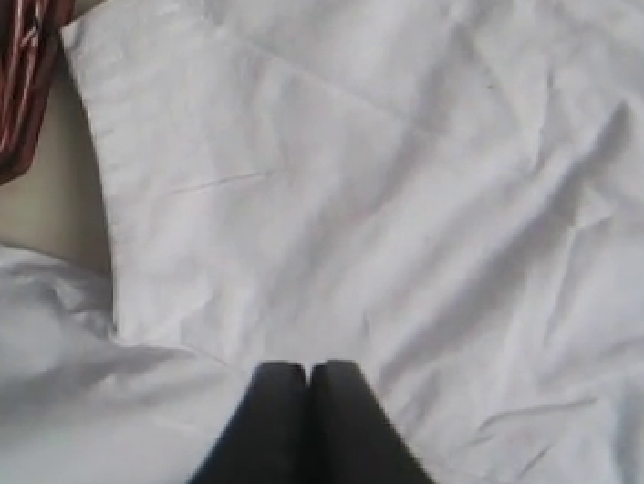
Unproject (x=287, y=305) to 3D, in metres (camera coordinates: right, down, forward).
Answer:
(-0.010, 0.018, 0.261)

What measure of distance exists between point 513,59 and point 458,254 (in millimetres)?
59

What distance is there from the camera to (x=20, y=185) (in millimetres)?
279

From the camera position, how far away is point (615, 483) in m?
0.241

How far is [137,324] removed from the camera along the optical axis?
0.268 metres

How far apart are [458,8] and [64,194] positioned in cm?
13.2

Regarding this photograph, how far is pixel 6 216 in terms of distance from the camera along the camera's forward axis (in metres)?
0.278

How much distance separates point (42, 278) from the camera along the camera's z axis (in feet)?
0.899

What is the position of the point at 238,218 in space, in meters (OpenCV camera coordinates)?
(-0.025, -0.007, 0.266)

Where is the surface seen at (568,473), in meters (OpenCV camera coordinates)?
(0.064, 0.060, 0.243)

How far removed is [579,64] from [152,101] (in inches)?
5.00

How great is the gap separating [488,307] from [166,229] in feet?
0.317

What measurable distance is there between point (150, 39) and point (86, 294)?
0.081 metres

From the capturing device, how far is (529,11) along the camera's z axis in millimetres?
258

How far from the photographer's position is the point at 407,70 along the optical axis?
0.861 ft

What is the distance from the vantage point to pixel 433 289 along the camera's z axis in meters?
0.254

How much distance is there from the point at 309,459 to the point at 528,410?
6.22 inches

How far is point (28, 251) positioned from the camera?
27.6cm
